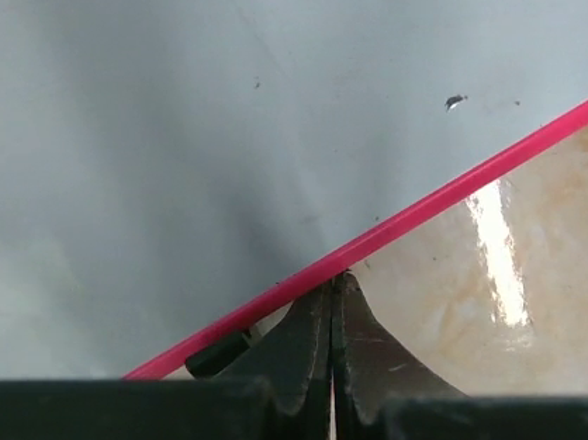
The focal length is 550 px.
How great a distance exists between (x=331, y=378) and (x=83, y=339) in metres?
0.081

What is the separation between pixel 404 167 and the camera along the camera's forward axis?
0.460 feet

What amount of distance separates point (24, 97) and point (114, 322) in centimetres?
6.0

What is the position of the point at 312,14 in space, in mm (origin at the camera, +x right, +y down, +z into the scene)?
(5, -50, 133)

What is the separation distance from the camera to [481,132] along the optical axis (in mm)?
138

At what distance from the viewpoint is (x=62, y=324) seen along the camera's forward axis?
0.145 m

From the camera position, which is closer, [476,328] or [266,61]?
[266,61]

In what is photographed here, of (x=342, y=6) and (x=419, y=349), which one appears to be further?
(x=419, y=349)

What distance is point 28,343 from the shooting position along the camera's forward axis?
145mm

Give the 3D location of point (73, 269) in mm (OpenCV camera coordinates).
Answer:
(-56, 13, 143)

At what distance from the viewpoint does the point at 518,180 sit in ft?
0.487

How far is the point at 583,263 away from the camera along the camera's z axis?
0.503ft

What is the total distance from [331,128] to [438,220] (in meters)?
0.040

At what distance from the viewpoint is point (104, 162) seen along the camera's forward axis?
137 mm

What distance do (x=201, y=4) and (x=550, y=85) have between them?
0.292ft

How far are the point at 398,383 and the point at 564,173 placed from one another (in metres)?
0.098

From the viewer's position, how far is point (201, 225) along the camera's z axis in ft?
0.463

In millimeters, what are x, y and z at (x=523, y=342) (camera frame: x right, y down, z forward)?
(67, 36, 157)

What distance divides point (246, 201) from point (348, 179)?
2.6 centimetres

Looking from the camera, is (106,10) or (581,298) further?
(581,298)

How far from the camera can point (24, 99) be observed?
5.28 inches
